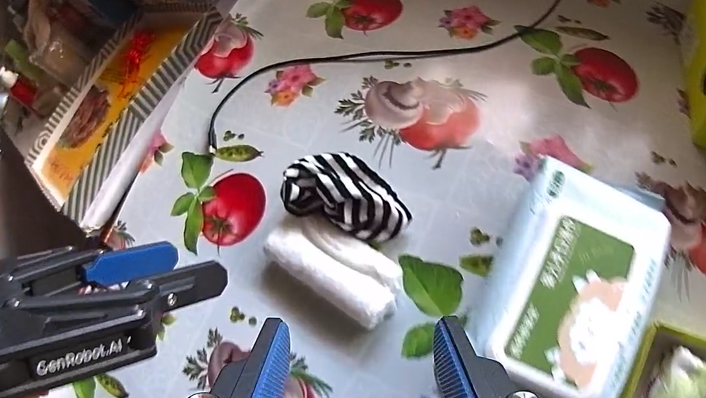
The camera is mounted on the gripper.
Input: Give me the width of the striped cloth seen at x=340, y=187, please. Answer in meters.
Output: 0.049 meters
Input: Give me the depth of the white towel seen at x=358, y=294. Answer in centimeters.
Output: 23.9 centimeters
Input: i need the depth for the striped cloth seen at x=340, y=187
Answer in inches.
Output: 9.8 inches
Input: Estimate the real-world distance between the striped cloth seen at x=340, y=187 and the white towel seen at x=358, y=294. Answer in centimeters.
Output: 6.9 centimeters
